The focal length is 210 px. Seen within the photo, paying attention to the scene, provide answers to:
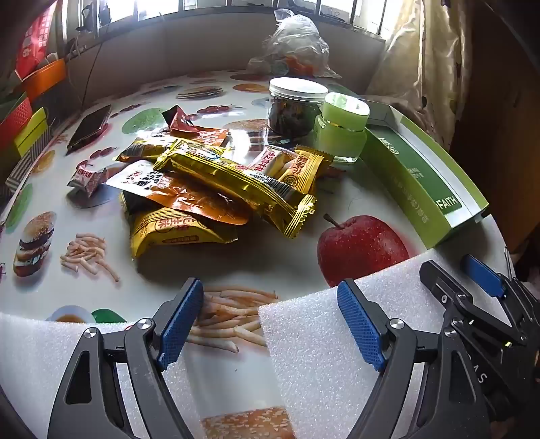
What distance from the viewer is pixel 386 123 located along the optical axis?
0.988ft

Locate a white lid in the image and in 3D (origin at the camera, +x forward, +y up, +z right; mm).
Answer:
(298, 86), at (195, 158, 34)

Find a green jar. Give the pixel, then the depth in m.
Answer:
(341, 128), 0.174 m

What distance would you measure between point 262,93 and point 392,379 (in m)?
0.41

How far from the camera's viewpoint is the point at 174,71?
0.44 metres

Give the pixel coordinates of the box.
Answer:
(422, 182)

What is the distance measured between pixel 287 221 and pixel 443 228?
135 millimetres

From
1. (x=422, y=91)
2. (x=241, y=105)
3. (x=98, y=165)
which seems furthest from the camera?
(x=422, y=91)

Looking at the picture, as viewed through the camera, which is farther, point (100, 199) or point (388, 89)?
point (388, 89)

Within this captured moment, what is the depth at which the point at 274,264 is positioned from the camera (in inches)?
5.31

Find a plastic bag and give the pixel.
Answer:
(294, 47)

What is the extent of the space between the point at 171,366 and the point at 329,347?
0.09 meters

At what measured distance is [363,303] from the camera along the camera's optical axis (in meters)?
0.09

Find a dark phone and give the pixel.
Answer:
(89, 127)

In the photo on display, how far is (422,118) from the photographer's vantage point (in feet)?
1.60

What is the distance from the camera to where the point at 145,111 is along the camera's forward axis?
0.907 ft

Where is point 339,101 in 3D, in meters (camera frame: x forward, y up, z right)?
(0.167, 0.121, 0.069)

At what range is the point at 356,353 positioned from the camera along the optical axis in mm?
96

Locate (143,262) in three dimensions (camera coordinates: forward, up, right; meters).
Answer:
(0.126, -0.025, -0.088)

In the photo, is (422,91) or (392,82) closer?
(422,91)

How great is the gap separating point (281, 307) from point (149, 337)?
7.4 cm

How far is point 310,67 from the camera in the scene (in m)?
0.42
